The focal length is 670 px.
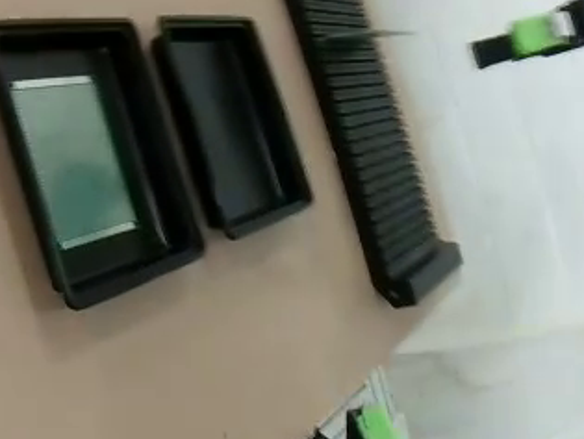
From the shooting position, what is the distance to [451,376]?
2046 mm

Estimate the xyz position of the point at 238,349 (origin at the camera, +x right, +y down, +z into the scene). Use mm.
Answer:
(-43, 107, 546)

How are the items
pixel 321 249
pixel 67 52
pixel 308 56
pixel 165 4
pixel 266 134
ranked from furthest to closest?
pixel 308 56, pixel 321 249, pixel 266 134, pixel 165 4, pixel 67 52

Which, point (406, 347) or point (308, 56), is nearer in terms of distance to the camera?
point (308, 56)

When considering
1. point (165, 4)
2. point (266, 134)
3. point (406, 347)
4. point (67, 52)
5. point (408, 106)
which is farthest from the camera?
point (406, 347)

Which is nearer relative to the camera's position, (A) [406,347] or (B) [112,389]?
(B) [112,389]

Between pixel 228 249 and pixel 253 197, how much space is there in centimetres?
6.1

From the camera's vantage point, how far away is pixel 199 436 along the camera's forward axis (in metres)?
0.489

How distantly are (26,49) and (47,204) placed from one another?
0.393ft

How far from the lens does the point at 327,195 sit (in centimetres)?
71.6

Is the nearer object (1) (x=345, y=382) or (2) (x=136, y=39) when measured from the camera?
(2) (x=136, y=39)

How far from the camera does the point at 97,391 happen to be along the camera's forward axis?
0.421m

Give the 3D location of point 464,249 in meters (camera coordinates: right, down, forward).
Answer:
(0.527, 0.088, 1.998)

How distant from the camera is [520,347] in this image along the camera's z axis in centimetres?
191.8

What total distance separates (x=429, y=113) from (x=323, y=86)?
1.307 meters

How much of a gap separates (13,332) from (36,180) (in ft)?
0.311

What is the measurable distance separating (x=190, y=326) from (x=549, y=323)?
5.368 ft

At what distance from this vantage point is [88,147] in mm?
459

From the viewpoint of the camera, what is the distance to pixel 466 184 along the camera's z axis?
1.958 metres

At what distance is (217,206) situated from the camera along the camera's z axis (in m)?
0.523

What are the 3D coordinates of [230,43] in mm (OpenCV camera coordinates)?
(-55, -166, 617)

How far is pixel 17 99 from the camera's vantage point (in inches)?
16.32
